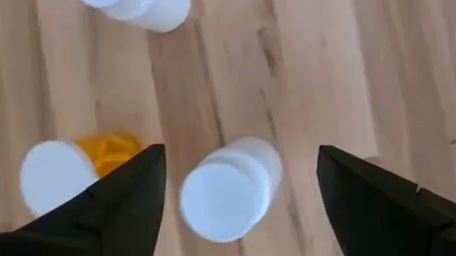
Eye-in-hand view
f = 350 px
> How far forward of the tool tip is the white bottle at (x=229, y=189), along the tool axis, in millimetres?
about 35 mm
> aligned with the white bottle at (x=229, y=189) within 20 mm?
no
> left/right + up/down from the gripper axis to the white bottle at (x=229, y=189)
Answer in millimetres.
left by 3 mm / down by 37 mm
